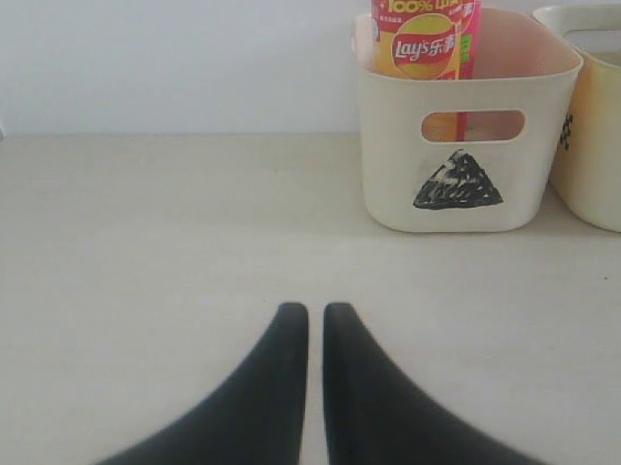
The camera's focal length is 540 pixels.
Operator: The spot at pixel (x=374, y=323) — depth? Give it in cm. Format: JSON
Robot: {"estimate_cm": 39.4}
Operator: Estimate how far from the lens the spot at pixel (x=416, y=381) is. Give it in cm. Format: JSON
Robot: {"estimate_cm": 34.8}
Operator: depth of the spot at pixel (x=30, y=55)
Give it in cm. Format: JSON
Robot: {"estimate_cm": 65.8}
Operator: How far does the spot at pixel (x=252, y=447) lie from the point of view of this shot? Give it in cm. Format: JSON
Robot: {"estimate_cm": 6.2}
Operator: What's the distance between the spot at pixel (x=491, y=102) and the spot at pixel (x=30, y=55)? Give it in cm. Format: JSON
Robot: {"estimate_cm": 54.8}
